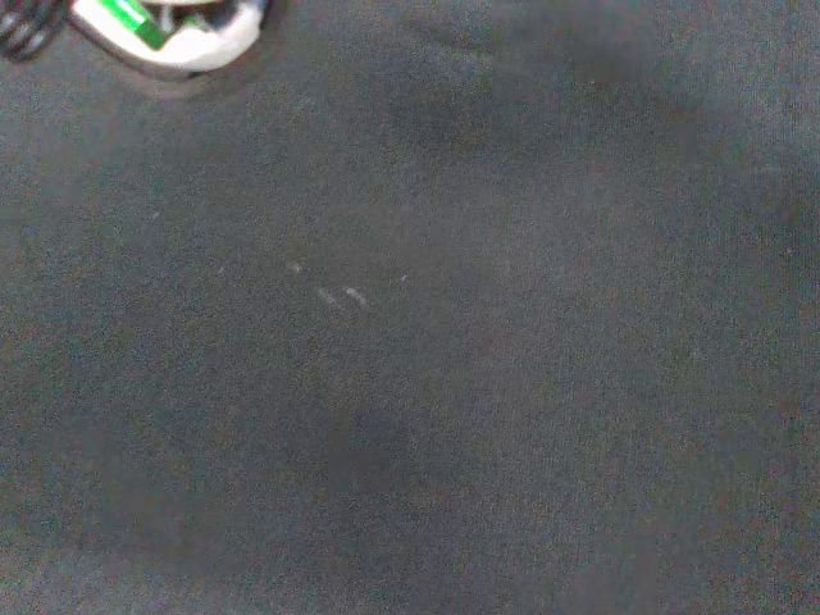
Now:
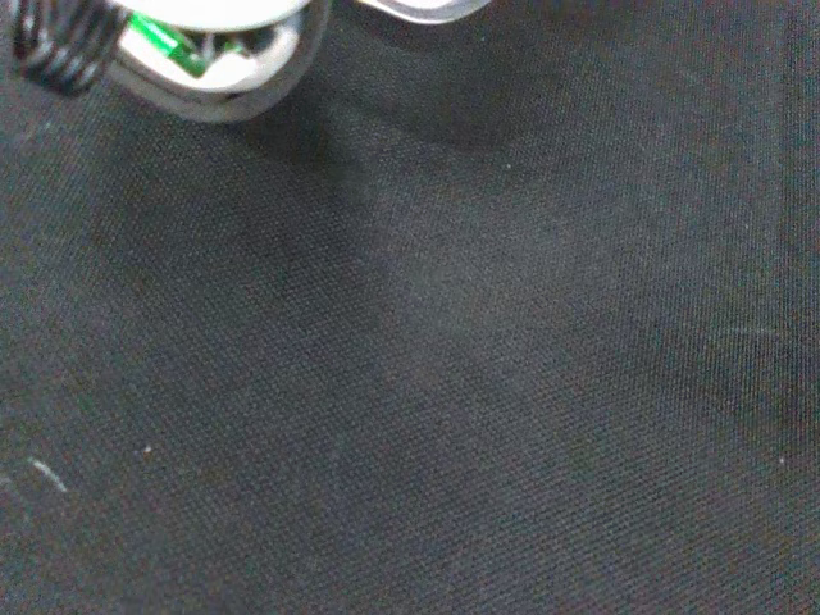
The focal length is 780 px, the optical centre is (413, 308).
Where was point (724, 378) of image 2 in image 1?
[748, 205]
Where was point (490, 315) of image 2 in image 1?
[588, 184]
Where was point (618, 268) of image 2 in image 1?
[671, 142]
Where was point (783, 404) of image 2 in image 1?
[789, 217]
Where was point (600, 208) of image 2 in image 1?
[655, 103]
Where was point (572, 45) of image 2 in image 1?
out of view
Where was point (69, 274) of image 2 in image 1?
[336, 190]
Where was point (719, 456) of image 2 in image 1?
[746, 254]
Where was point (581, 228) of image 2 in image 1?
[643, 119]
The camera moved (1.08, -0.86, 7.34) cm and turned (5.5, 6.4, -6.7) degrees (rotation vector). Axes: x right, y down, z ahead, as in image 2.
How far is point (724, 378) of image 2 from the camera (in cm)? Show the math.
Same point in image 1: (748, 205)
Lens distortion: small
Corrected for the turn = (748, 205) rotated by (-5.5, -6.4, 6.7) degrees = (653, 316)
Disparity in x = 653 - 724 = -71 px
Pixels from centre = 653 - 413 = 240 px
Depth = (focal length * move right - pixels from centre * move ahead) / disparity = (780 * 1.08 - 240 * 7.34) / (-71) = (842.4 - 1761.6) / (-71) = -919.2 / (-71) = 12.9 cm
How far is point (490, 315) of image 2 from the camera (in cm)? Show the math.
Same point in image 1: (588, 184)
Lens distortion: small
Corrected for the turn = (588, 184) rotated by (-5.5, -6.4, 6.7) degrees = (506, 277)
Disparity in y = 277 - 315 = -38 px
Pixels from centre = 277 - 308 = -31 px
Depth = (focal length * move down - pixels from centre * move ahead) / disparity = (780 * (-0.86) - (-31) * 7.34) / (-38) = (-670.8 - (-227.54)) / (-38) = -443.26 / (-38) = 11.7 cm
